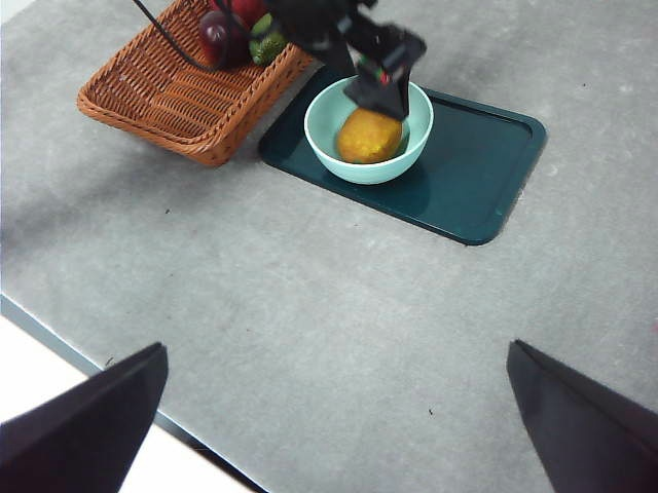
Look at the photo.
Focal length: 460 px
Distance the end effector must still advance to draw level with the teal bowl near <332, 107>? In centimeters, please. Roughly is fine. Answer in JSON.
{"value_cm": 38}
